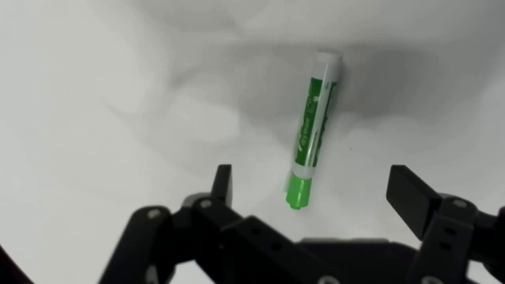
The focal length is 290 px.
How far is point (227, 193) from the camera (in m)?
0.13
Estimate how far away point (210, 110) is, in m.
0.23
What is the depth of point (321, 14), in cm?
20.1
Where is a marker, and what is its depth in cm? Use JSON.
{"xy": [313, 122], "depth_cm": 21.4}
